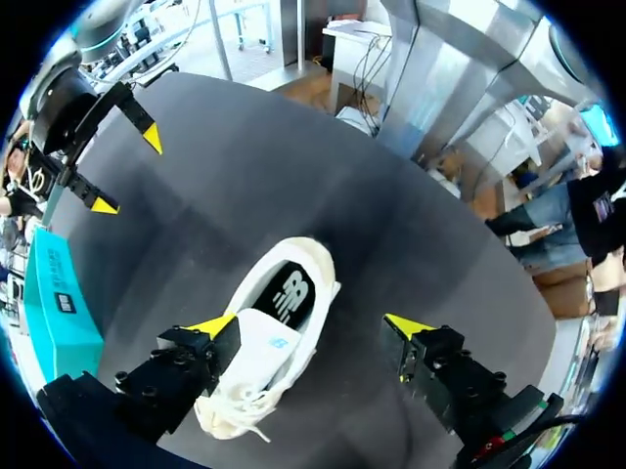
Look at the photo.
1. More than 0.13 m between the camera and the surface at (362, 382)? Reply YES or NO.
YES
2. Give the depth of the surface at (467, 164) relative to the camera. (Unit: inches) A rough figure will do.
34
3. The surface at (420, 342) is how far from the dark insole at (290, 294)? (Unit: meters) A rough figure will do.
0.17
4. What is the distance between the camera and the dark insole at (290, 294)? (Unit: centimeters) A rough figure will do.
22
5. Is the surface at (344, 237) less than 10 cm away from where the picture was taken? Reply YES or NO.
NO
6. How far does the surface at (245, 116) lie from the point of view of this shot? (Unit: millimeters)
352
